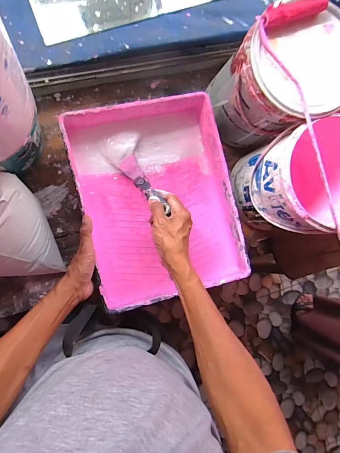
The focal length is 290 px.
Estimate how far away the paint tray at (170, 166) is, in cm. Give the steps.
Opposite edges: (129, 102), (176, 295)
Real size ≈ 37.4 cm
Size in pixels = √((176 - 129)² + (295 - 102)²) = 199 px
Depth = focal length · real size / size in pixels = 290 · 37.4 / 199 = 54.5 cm
